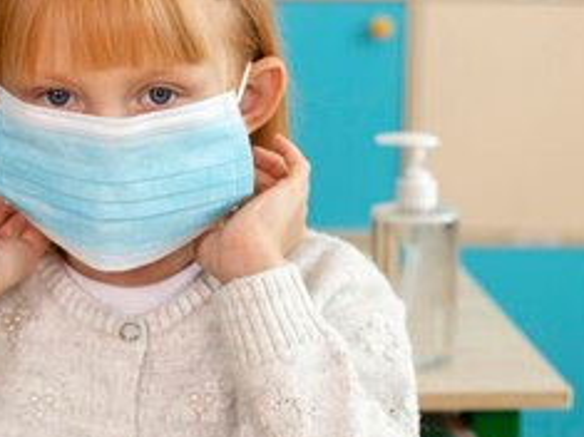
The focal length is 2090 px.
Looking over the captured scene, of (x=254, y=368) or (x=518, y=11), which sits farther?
(x=518, y=11)

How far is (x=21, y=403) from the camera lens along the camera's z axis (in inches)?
63.3

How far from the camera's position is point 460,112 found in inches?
147

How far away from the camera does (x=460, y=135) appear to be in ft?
12.3

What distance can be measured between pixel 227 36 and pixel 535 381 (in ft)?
2.31

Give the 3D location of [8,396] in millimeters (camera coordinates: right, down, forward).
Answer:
(-219, 138, 1613)

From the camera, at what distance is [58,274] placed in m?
1.66

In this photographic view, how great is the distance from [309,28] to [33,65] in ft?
7.22

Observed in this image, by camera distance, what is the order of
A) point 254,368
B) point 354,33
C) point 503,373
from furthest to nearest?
point 354,33 > point 503,373 > point 254,368

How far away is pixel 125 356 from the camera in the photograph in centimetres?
161

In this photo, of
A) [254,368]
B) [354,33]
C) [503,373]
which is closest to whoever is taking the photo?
[254,368]

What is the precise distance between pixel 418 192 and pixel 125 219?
724mm

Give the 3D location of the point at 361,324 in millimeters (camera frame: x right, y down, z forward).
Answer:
(53, 80, 1603)

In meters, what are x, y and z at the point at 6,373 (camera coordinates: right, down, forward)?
(-0.22, 0.12, 1.62)

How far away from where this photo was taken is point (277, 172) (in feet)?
5.40

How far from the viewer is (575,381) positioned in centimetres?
382

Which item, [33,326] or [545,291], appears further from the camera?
[545,291]

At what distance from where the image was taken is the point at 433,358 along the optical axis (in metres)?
2.21

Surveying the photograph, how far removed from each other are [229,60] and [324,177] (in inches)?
83.0

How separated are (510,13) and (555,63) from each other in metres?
0.12

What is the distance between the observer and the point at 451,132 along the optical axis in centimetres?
373

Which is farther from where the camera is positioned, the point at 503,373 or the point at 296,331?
the point at 503,373

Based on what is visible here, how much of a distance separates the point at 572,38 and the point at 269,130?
2.09 meters
